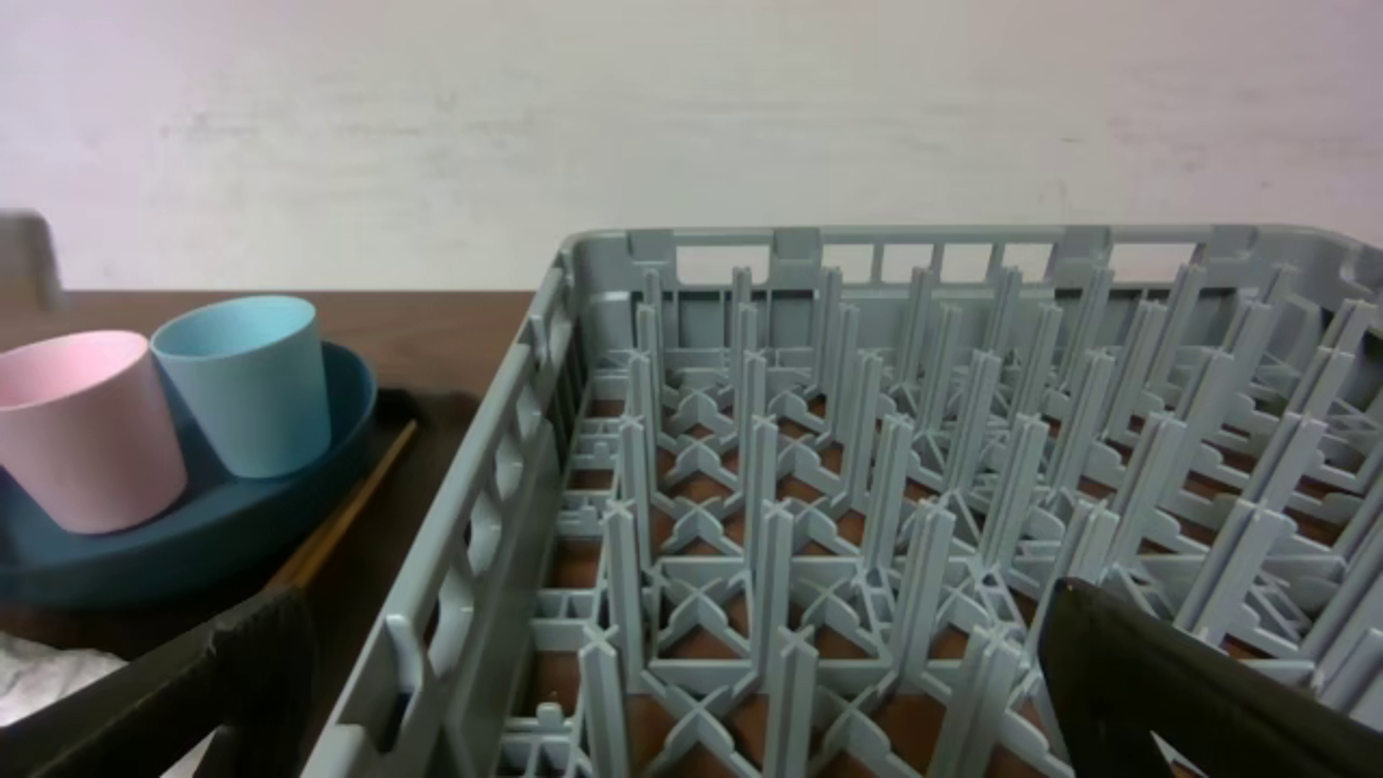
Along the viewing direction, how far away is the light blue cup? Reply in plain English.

Close to 332 millimeters.

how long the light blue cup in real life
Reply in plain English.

Approximately 98 millimeters.

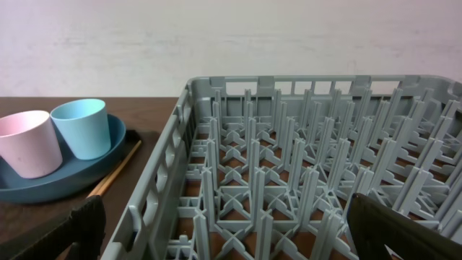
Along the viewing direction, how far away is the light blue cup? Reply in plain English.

Close to 336 millimeters.

